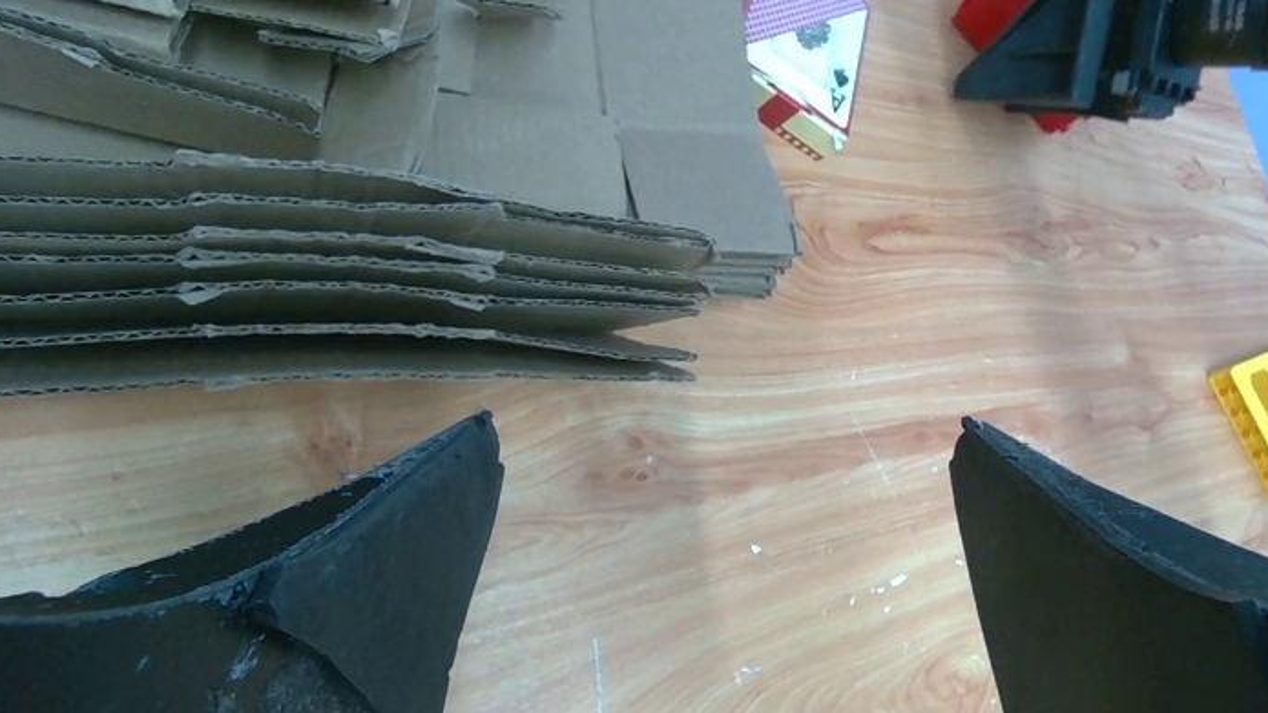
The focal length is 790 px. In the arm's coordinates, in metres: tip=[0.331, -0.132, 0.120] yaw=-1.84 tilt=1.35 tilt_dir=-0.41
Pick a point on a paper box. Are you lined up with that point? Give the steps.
Paper box: at (807, 15)
Going straight down, the gripper lands at: (524, 525)
Gap right in the image ≈ 0.092 m
Gap up in the image ≈ 0.233 m
Image right, in the arm's axes = (cos(yaw), sin(yaw)) = (cos(-1.84), sin(-1.84)) = (-0.266, -0.964)
Image up, in the arm's axes = (-sin(yaw), cos(yaw)) = (0.964, -0.266)
Move = gap right × image right + gap up × image up = 0.092 × (-0.266, -0.964) + 0.233 × (0.964, -0.266) = (0.200, -0.151) m
New position = tip + move = (0.331, -0.132) + (0.200, -0.151) = (0.531, -0.283) m
Length of the move = √(0.200² + (-0.151)²) = 0.251 m
Lined up (within 0.02 m)? 0.251 ≥ 0.02, so no
